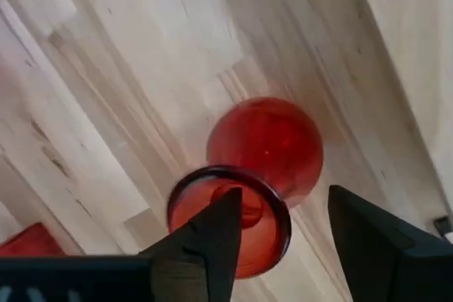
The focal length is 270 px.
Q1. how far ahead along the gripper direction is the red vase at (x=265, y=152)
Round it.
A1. ~3 centimeters

